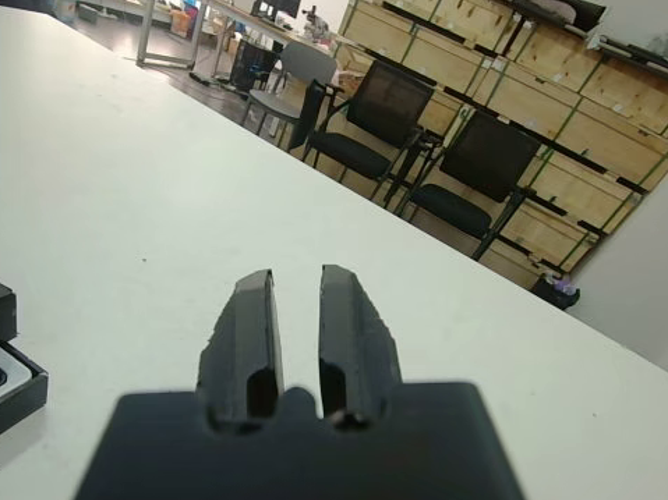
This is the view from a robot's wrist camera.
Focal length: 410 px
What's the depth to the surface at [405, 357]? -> 33.7 cm or so.
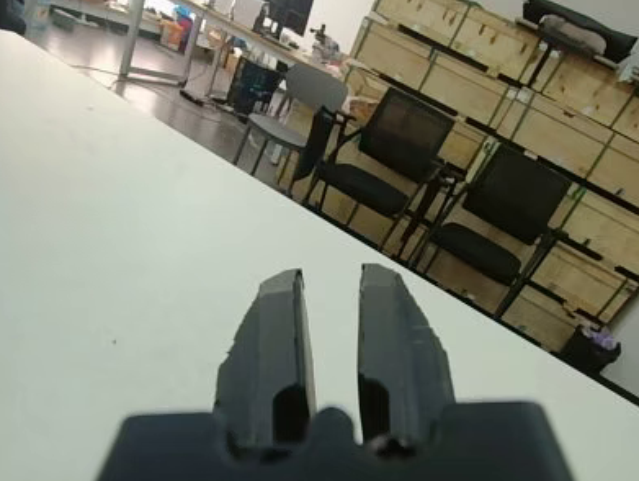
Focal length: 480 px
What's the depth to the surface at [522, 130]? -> 285.8 cm or so.
